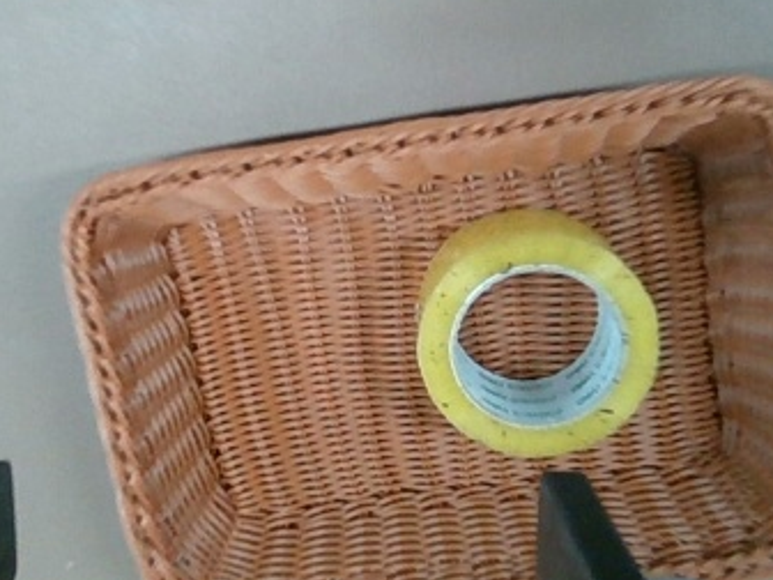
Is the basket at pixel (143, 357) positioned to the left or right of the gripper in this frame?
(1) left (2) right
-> 1
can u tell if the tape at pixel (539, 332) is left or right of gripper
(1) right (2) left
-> 1
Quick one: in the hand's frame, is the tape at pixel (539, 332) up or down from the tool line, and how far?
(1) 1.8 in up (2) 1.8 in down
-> 2
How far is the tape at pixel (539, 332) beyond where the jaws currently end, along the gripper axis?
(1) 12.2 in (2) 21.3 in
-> 1
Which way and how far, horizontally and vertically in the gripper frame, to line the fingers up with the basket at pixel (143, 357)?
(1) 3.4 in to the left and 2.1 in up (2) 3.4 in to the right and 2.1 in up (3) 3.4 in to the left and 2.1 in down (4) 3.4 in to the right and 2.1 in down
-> 3
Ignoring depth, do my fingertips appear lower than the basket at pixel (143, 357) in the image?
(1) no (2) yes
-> 2
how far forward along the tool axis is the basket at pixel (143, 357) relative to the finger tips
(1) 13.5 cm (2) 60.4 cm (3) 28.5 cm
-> 3
